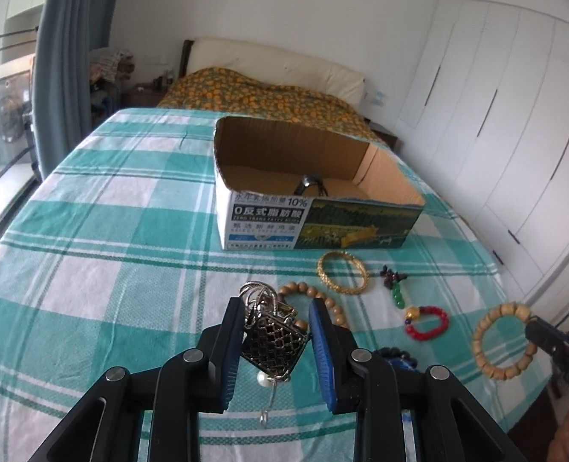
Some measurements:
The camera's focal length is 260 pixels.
Which is nearest the camera out of the spot at pixel (197, 407) and the spot at pixel (228, 206)?
Answer:
The spot at pixel (197, 407)
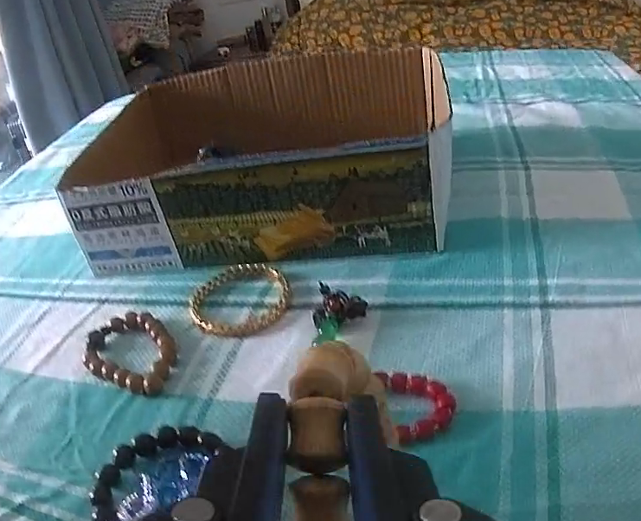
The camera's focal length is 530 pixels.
Which is nearest the camera out of the spot at pixel (246, 296) and the spot at pixel (136, 453)?
Answer:
The spot at pixel (136, 453)
